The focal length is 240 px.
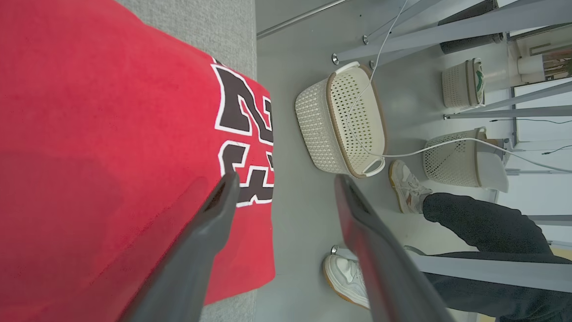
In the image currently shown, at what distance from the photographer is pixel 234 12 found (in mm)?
189

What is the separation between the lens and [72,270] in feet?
0.305

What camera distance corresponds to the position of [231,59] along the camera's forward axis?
18.8 centimetres

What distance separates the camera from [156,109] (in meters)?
0.123

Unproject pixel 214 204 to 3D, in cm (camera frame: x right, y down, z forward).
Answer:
(-2.6, 1.6, 8.6)

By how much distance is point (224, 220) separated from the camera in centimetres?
8.2

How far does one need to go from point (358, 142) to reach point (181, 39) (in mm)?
757

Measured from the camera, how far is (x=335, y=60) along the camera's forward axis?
911 mm

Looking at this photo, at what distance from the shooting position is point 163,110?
12.6 cm

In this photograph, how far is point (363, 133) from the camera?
842mm

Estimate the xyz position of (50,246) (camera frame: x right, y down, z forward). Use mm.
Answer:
(-92, 34, 88)

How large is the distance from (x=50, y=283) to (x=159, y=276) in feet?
0.240

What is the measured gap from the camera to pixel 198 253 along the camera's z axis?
6.6 centimetres

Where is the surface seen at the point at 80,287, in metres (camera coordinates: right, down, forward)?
(-0.087, 0.054, 0.096)

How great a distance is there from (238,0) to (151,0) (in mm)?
81
